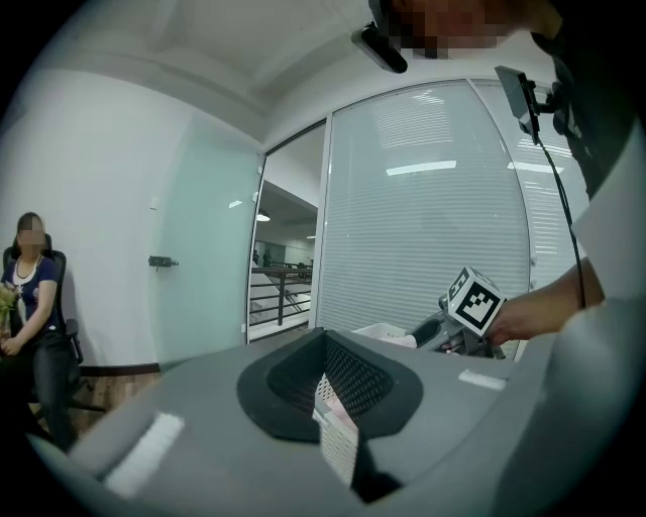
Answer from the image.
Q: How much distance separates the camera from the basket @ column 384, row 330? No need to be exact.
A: 45 centimetres.
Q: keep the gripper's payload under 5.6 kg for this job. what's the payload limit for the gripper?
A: the payload should stay under 5.6 kg.
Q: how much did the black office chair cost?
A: there's no way to tell the chair's price from this photo.
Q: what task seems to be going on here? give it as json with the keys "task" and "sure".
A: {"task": "someone using a hand-held device with a marker cube on it, maybe to handle items on a table", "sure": false}
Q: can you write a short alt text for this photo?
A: a fisheye view of an office with a grey surface up close, a frosted glass wall, an open door and a woman sitting in a chair on the left.
